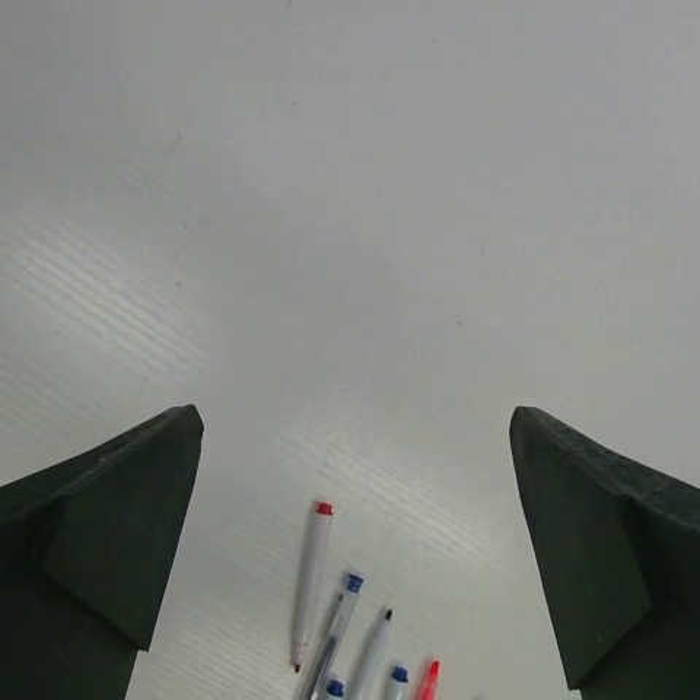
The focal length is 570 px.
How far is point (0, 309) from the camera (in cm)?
25.7
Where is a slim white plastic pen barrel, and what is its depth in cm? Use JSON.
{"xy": [320, 528], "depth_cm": 31.0}
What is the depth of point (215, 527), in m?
0.288
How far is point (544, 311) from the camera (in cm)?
38.0
